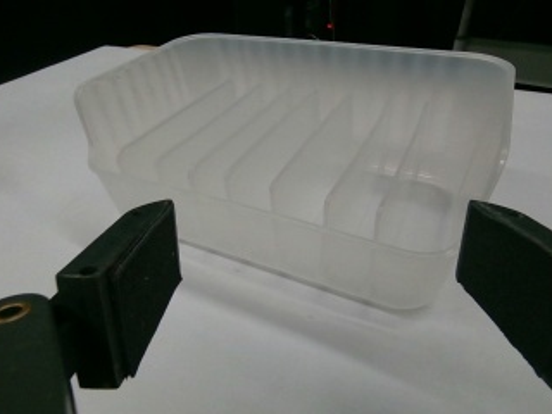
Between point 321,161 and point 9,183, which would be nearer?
point 321,161

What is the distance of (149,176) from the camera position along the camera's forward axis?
9.31 inches

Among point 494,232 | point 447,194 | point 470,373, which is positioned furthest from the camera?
point 447,194

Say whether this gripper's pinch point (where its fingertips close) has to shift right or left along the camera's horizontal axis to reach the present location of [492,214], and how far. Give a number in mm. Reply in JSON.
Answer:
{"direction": "right", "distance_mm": 41}

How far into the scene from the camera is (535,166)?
0.286m

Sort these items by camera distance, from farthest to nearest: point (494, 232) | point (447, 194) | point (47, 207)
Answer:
point (47, 207), point (447, 194), point (494, 232)

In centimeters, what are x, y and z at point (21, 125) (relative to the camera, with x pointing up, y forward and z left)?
(8.9, 40.9, 27.5)

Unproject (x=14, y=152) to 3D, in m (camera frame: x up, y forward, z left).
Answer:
(0.052, 0.361, 0.249)

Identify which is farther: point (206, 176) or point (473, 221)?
point (206, 176)

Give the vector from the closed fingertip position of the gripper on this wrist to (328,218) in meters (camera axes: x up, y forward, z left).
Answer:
(0.003, 0.061, -0.013)

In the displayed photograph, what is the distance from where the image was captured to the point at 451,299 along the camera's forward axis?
0.651 ft

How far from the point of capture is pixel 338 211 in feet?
0.614

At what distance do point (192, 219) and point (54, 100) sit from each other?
35.5 cm

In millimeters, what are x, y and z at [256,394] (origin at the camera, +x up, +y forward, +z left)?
(-85, 169, 9)

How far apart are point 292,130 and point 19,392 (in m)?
0.227

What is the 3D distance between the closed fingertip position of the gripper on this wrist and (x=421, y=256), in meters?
0.066

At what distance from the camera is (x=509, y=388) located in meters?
0.161

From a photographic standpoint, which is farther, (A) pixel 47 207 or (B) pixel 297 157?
(A) pixel 47 207

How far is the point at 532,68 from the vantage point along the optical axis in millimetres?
1424

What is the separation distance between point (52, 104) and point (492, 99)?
461 mm

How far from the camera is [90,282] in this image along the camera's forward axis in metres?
0.064

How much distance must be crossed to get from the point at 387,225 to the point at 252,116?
0.471 feet

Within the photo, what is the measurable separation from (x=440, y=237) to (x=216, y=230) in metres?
0.139

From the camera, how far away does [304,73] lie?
0.273m

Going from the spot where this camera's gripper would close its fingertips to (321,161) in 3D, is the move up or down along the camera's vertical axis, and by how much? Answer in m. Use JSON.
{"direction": "up", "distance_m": 0.038}

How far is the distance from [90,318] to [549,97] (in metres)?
0.461

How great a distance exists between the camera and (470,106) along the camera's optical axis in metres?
0.233
